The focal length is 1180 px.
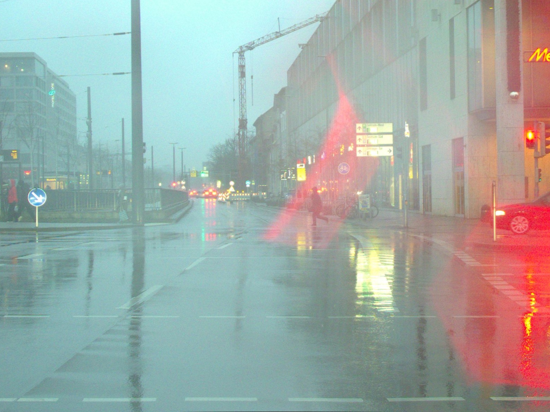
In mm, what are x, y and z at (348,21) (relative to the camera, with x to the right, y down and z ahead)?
(3535, -8759, 56305)

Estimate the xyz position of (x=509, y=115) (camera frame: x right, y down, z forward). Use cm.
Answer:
(905, -347, 4549)

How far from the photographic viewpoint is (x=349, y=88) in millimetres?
56677

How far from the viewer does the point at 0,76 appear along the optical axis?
127 ft

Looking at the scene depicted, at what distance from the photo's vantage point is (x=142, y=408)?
310 inches

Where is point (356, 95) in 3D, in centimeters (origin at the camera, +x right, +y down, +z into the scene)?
(392, -527, 5675)

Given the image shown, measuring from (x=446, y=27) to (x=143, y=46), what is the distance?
1803 cm

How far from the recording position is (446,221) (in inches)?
2224

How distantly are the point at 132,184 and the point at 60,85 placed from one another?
9.13 m

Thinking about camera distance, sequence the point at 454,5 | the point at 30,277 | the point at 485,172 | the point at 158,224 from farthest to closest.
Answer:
the point at 454,5 > the point at 485,172 > the point at 158,224 > the point at 30,277

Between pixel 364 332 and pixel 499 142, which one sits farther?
pixel 364 332

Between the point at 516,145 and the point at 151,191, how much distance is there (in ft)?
46.5

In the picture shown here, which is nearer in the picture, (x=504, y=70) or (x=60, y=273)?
(x=60, y=273)

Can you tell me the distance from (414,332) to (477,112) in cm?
1155

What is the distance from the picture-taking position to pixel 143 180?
1802 inches

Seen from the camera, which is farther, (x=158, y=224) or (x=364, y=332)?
(x=364, y=332)

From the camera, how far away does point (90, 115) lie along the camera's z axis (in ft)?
130

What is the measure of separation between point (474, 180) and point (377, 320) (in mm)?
9361

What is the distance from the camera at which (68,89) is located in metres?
39.4

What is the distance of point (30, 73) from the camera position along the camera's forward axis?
128 ft

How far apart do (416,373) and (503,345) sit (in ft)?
37.5

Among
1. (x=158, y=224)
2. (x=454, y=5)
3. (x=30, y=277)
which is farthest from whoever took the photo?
(x=454, y=5)

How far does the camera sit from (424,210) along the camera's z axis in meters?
56.7
